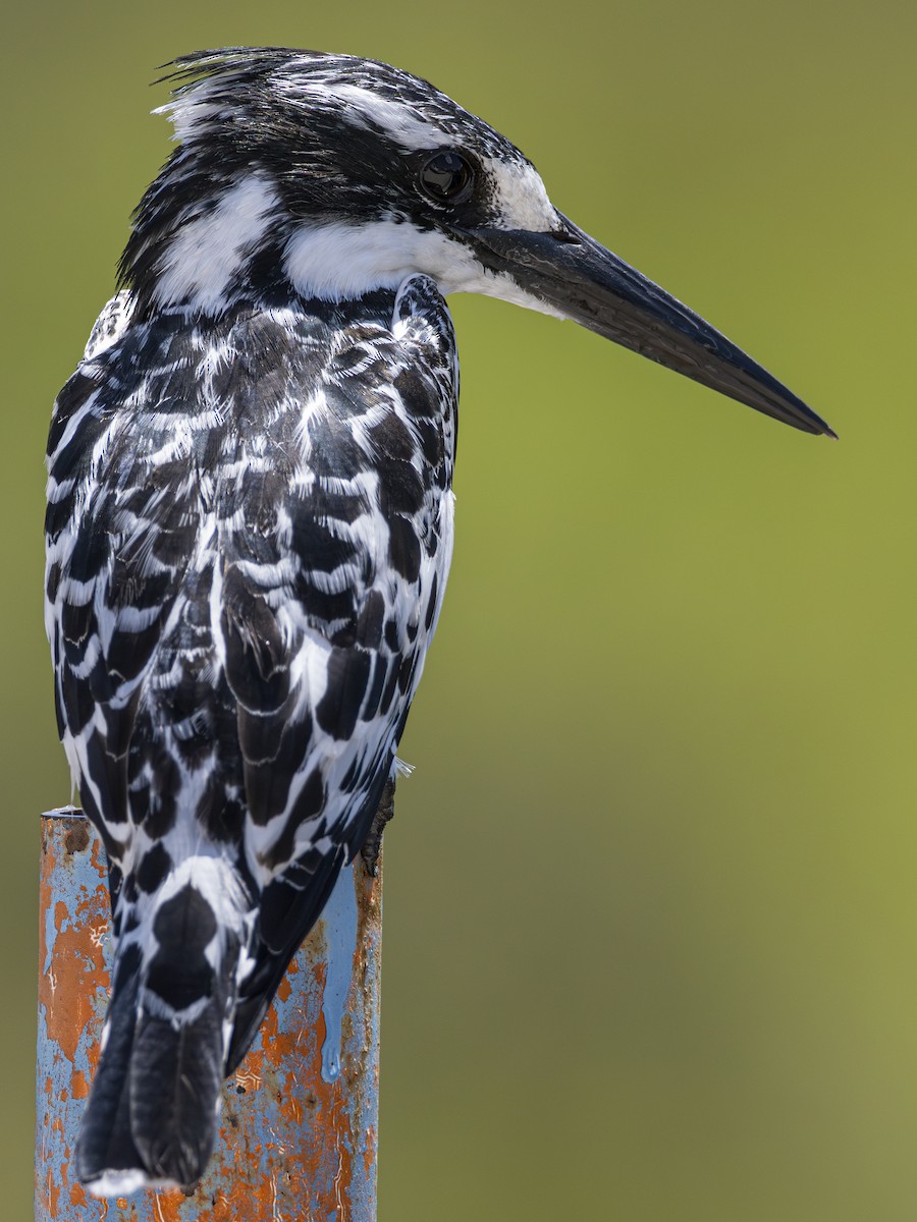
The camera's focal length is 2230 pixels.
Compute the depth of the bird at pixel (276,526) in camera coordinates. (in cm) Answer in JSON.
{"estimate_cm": 33.7}

